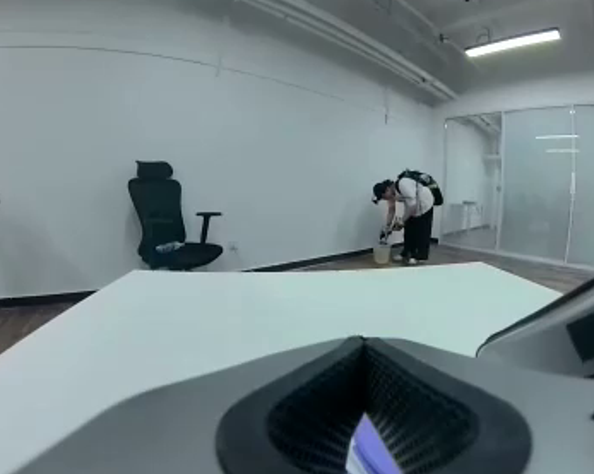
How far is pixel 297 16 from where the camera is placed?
2.033m

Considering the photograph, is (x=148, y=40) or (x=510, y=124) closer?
(x=148, y=40)

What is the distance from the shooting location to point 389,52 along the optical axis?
2.501 meters

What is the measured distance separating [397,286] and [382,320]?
0.513 feet

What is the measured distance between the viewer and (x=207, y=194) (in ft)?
7.940

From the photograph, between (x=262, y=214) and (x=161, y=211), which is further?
(x=262, y=214)

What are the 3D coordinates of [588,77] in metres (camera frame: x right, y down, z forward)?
(3.813, -2.179, 1.681)

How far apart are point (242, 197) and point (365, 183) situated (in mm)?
1723

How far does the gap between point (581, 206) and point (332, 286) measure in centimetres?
403.4

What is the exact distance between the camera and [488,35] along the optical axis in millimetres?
2485

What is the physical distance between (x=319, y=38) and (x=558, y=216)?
13.367 ft

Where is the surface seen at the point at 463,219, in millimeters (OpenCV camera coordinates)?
(2814, -265, 3795)

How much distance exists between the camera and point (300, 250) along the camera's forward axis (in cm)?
305.3

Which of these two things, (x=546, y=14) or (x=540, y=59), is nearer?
(x=546, y=14)

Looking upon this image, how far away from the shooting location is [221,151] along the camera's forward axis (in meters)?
2.409

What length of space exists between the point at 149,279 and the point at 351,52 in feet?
11.953

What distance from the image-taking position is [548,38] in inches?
57.67

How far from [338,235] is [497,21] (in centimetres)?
391.2

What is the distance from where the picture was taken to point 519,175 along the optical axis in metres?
2.831

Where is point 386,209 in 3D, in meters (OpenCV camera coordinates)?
(1.326, -0.410, 3.696)

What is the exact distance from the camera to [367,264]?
319.2 centimetres
